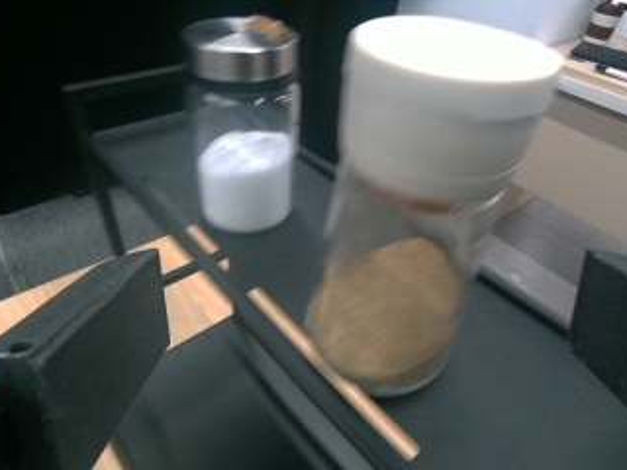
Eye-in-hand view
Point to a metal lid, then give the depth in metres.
(243, 55), 0.22 m
